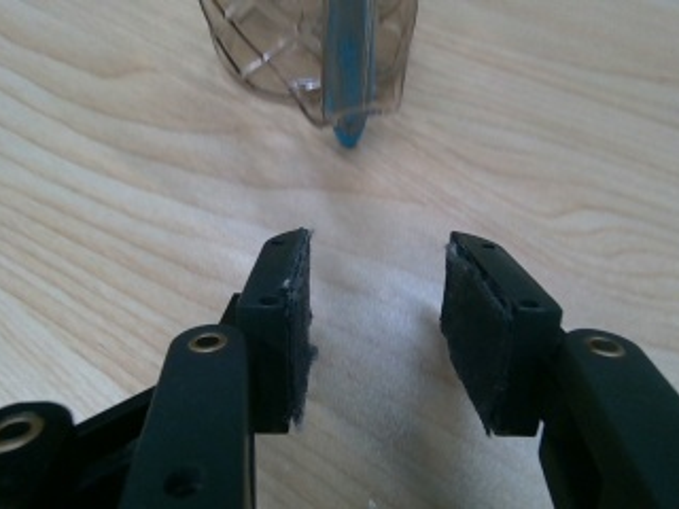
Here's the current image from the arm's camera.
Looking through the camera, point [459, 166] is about 140 mm away.
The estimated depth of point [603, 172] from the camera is 137 mm.
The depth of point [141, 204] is 134 mm.
